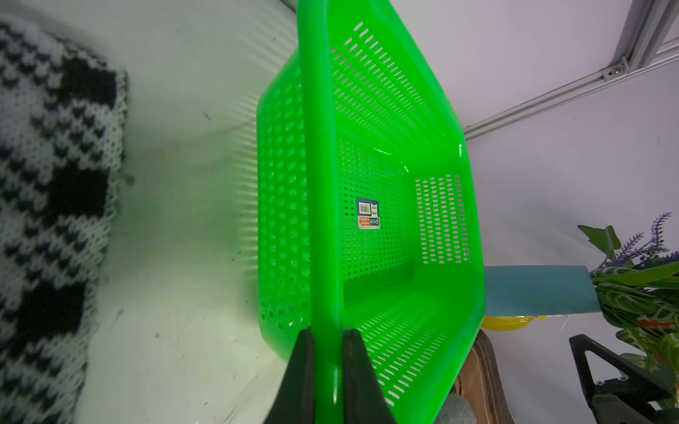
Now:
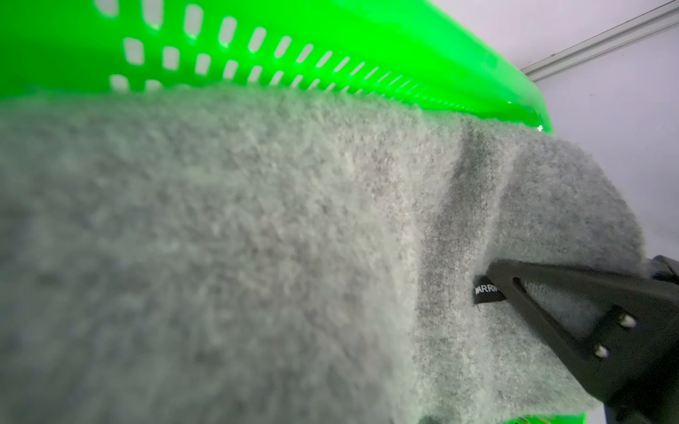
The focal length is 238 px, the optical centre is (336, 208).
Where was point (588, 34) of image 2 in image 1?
[487, 116]
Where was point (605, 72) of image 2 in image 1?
[501, 140]
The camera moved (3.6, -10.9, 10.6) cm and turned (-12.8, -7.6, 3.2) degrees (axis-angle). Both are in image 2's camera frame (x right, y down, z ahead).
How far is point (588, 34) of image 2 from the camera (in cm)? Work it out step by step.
Same point in image 1: (487, 116)
Lens distortion: small, but non-square pixels can throw off triangulation
Depth ≈ 40.7 cm
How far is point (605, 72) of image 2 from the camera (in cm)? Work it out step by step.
Same point in image 1: (501, 140)
Lens distortion: small, but non-square pixels can throw off triangulation
Depth ≈ 43.4 cm
